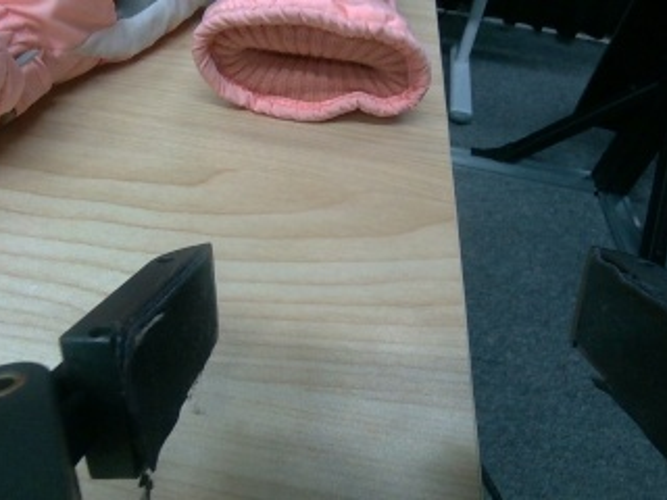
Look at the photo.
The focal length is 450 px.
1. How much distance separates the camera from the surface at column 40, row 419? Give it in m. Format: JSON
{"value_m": 0.054}
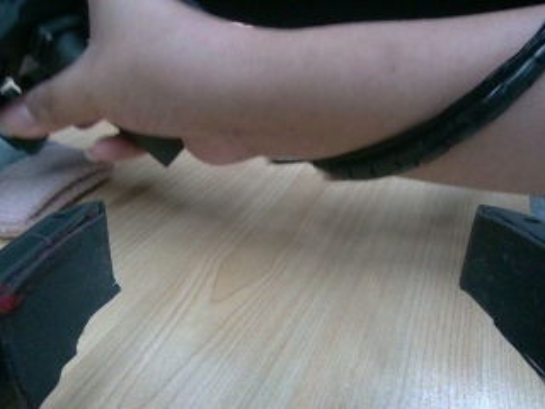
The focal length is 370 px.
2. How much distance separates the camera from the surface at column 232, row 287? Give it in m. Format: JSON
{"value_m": 0.171}
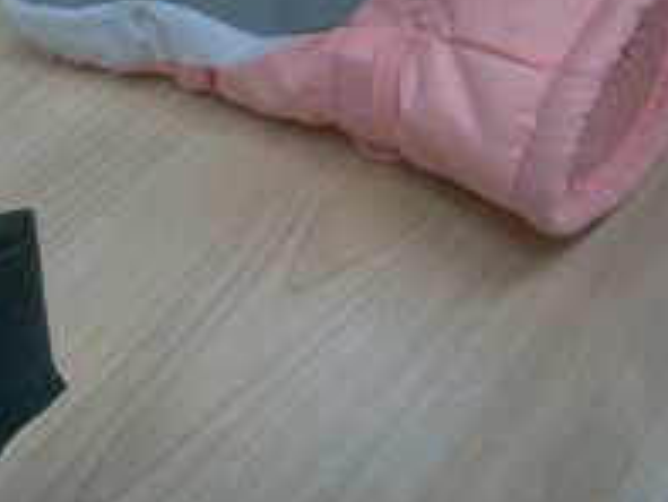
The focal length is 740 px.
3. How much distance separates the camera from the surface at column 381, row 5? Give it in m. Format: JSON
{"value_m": 0.171}
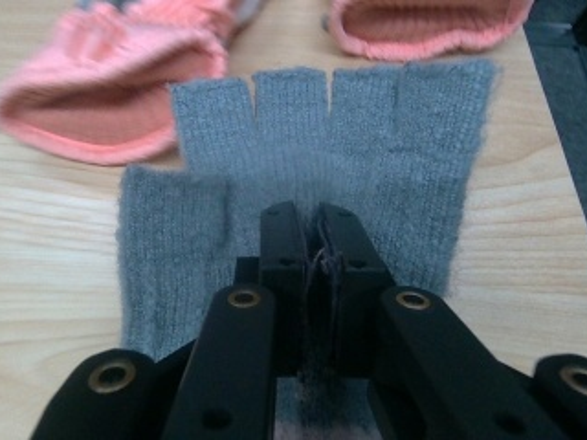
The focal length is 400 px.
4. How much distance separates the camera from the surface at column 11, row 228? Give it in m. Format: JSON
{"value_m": 0.164}
